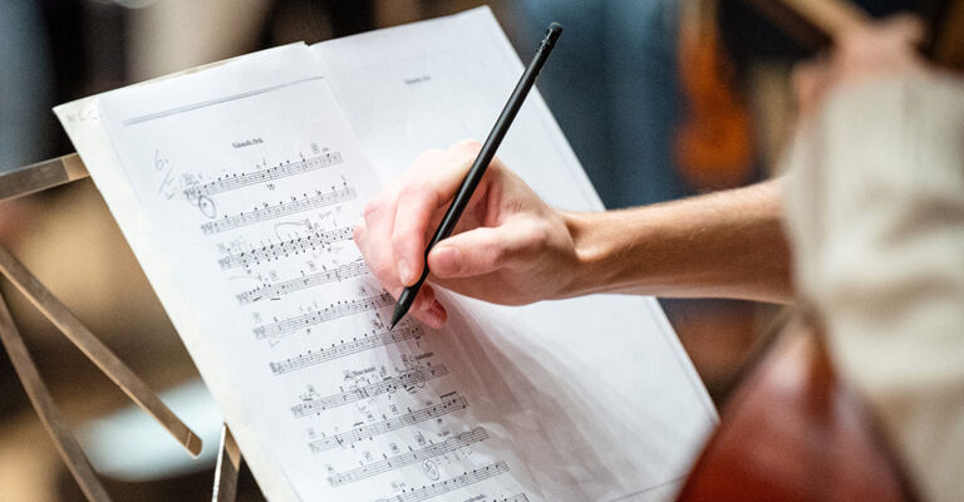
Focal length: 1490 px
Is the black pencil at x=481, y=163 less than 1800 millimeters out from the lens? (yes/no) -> yes
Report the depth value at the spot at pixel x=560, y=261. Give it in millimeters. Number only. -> 741
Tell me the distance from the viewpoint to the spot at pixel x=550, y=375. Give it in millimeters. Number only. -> 747
